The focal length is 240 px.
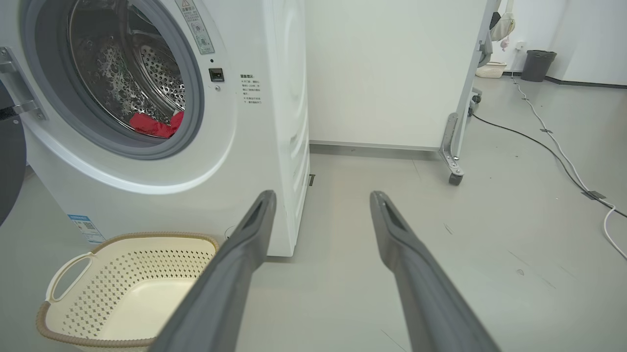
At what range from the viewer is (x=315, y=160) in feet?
3.499

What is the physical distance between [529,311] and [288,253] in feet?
1.810

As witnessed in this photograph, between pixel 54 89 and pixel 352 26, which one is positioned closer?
pixel 54 89

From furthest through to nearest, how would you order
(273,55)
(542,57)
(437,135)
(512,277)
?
(542,57)
(437,135)
(512,277)
(273,55)

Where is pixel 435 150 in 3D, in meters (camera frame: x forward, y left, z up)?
(1.028, -0.526, 0.106)

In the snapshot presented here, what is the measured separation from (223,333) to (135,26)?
813 mm

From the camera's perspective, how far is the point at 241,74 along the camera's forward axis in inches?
14.24

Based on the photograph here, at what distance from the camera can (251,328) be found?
0.481 m

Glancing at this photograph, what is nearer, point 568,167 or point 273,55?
point 273,55

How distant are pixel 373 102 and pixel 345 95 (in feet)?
0.383

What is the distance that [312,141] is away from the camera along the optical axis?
3.513ft

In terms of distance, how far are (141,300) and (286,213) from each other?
38.8cm

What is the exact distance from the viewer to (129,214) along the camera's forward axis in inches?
21.83

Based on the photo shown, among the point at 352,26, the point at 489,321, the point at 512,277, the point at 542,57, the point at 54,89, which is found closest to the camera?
the point at 54,89

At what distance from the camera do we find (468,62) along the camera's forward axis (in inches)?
32.44

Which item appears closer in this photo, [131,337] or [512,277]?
[131,337]

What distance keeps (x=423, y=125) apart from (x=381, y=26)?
1.355 ft

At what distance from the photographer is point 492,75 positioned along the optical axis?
8.392 feet

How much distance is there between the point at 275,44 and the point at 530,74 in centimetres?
331.5

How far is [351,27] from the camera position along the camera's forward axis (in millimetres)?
808

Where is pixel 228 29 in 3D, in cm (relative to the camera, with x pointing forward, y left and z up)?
(33.0, 11.9, 20.5)

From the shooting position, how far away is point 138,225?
574mm

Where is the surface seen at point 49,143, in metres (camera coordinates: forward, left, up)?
(0.469, 0.548, 0.066)
